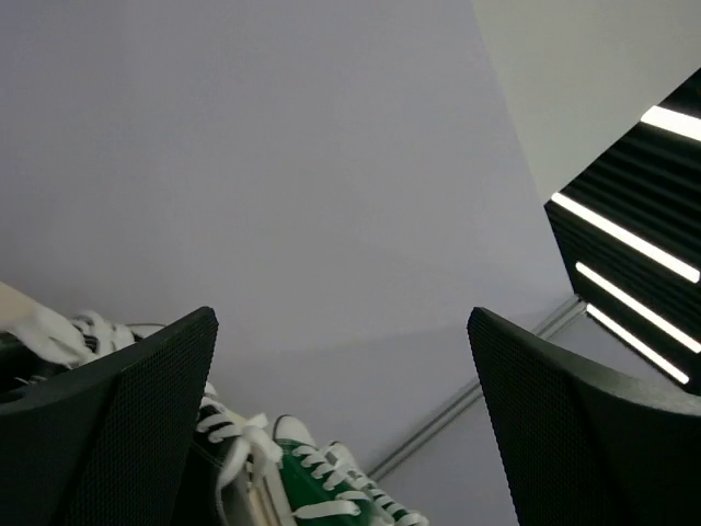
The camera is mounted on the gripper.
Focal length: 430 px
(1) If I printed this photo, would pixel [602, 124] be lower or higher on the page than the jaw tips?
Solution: Higher.
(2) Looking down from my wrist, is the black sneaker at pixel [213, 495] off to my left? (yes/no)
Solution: Yes.
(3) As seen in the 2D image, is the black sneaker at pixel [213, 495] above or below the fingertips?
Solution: Below.
